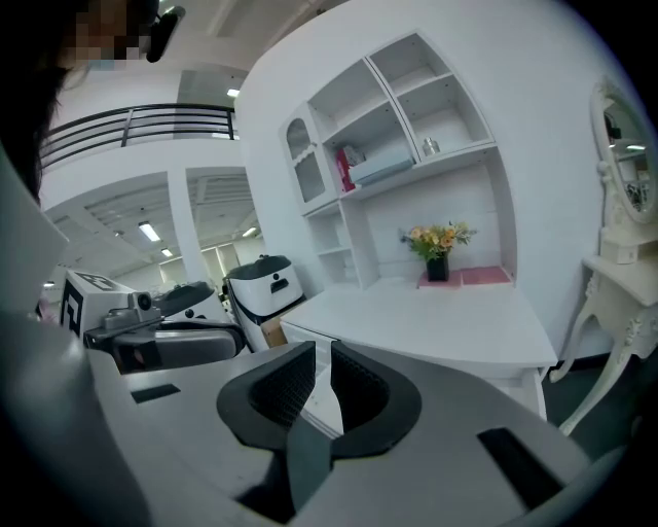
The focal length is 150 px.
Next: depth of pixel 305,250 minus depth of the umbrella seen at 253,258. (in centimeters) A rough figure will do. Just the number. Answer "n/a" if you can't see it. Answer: n/a
Depth estimate for pixel 363,326, please. (in centimeters) A rough figure will do. Just the number. Answer: 52
